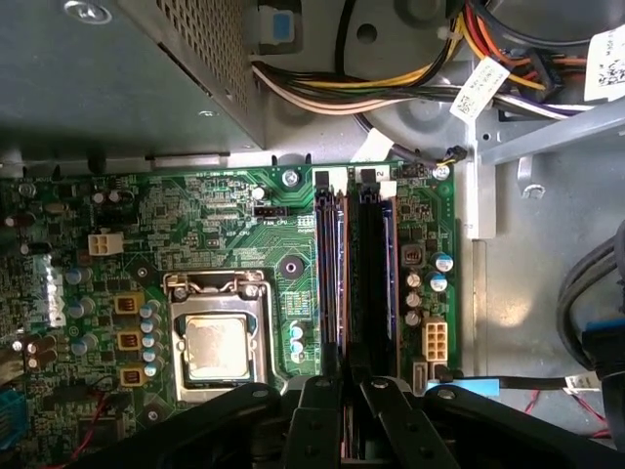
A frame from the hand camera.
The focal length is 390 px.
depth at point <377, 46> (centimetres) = 19.2
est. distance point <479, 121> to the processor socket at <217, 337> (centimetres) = 16.6
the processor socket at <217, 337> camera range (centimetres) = 19.0
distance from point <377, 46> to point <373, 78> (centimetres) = 1.6
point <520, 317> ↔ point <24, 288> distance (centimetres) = 26.0
